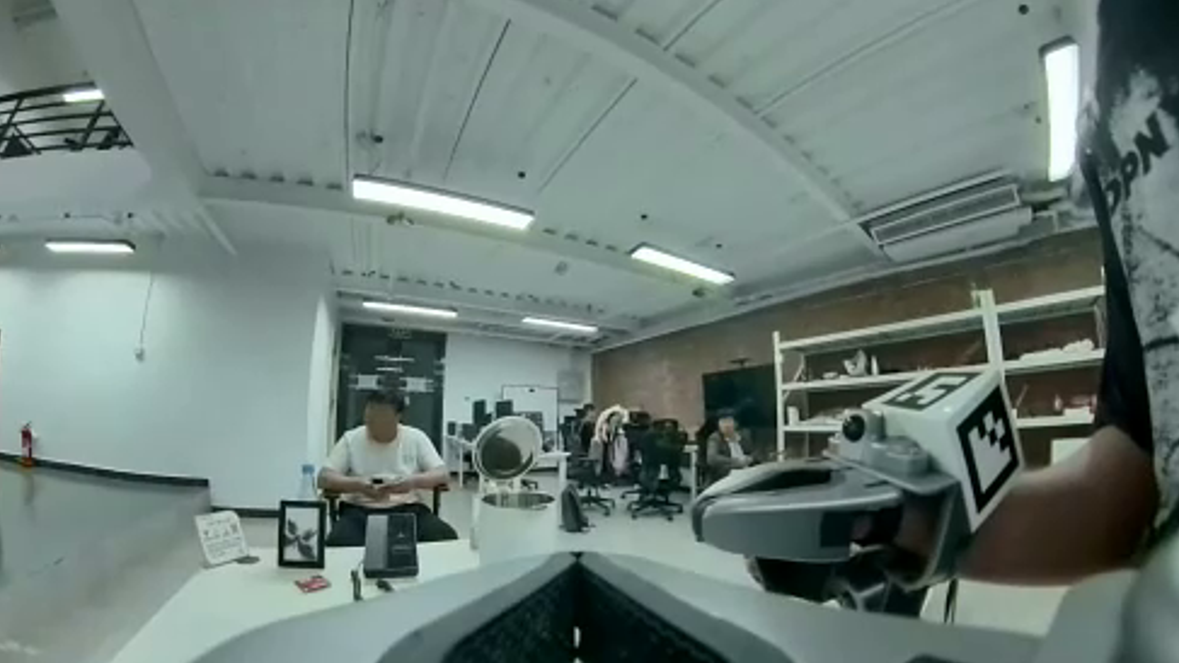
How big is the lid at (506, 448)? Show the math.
Physical size ≈ 12.8 cm
Edge pixels: (473, 448), (541, 448)
Size in pixels = 541 - 473 = 68 px
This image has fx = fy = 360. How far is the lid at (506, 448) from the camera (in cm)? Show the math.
Depth = focal length · physical size / size in pixels = 360 · 12.8 / 68 = 67.8 cm
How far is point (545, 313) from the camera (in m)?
5.257
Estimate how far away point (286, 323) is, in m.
3.225
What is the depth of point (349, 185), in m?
2.415
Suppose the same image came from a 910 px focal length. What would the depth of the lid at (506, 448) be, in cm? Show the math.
Depth = focal length · physical size / size in pixels = 910 · 12.8 / 68 = 171.3 cm
